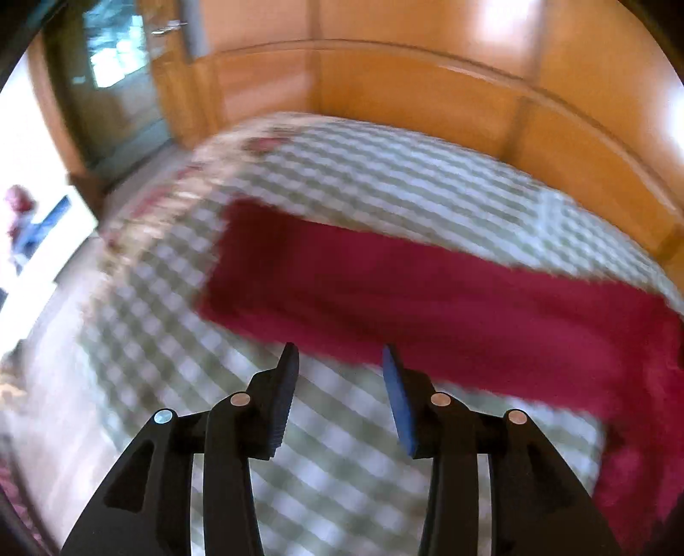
Operator: What's the camera's distance to the spot at <257, 146>, in millimeters? A rough figure will do. Answer in a sentence.
Robot: The spot at <257, 146> has a depth from the camera of 312 mm.
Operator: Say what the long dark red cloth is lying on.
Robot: The dark red cloth is lying on the checked sheet.
Operator: Estimate the distance from the camera to the green-and-white checked bed sheet at <351, 180>. (in millimeters) A rough figure will do. Answer in a sentence.
Robot: Judging by eye, the green-and-white checked bed sheet at <351, 180> is 269 mm from the camera.
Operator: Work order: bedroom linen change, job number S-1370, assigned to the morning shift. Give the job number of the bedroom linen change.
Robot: S-1370
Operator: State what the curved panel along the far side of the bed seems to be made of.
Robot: It seems to be made of polished wood.
Operator: Say whether pixel <285, 491> is located less than 50 mm from the camera that shot this. (yes/no)
Robot: no
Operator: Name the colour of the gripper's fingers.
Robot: Black
Operator: Depth check: is pixel <548, 316> in front of pixel <414, 86> from the camera's point of view? (yes/no)
Robot: yes
